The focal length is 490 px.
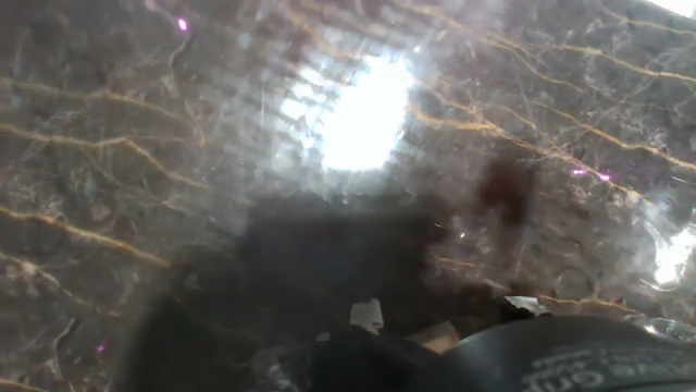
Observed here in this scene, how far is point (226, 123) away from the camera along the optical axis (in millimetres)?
226

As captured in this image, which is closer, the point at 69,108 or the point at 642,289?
the point at 69,108

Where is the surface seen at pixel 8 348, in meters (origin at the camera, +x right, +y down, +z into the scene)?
(-0.159, 0.069, 0.226)

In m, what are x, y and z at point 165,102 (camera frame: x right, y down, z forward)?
(-0.086, -0.044, 0.224)

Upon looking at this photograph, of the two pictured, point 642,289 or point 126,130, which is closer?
point 126,130

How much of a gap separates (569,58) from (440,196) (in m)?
0.090

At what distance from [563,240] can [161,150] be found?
0.195m

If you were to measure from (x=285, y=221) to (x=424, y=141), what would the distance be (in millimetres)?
76

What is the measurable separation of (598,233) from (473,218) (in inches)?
2.46

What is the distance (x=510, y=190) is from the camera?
0.237m

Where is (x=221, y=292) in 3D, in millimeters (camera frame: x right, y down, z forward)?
(-63, 43, 231)

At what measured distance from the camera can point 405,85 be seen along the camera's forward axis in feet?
0.757

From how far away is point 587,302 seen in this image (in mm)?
244

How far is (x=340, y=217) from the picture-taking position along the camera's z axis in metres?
0.232

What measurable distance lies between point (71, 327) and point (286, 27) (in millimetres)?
169

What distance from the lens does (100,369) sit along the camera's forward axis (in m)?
0.229

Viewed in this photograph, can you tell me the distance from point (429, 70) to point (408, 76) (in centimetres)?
1.0

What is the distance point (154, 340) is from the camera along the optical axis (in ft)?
0.755

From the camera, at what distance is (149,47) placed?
8.72 inches

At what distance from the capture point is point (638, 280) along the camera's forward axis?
0.245 m
